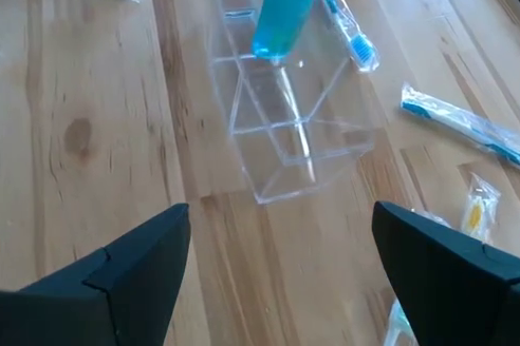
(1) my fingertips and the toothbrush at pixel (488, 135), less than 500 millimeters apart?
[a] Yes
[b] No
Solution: a
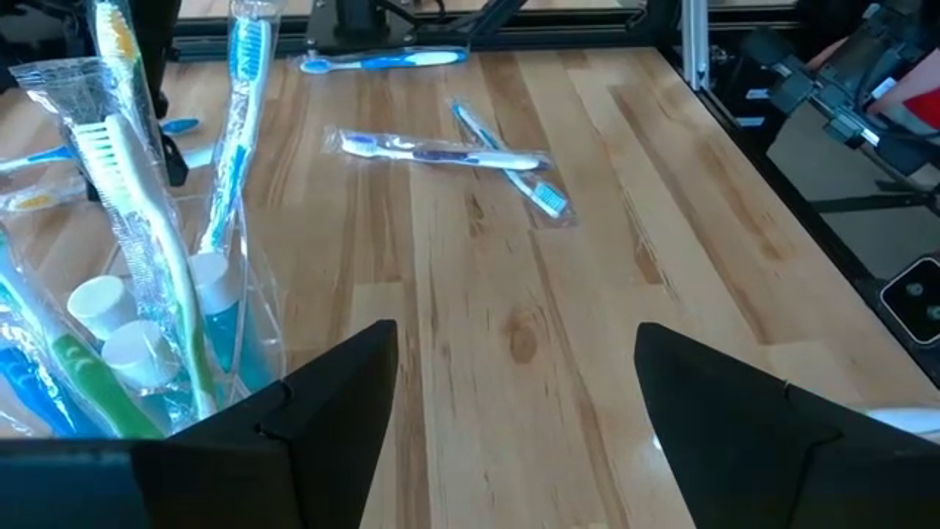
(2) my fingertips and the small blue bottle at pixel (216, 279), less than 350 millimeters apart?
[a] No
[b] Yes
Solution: b
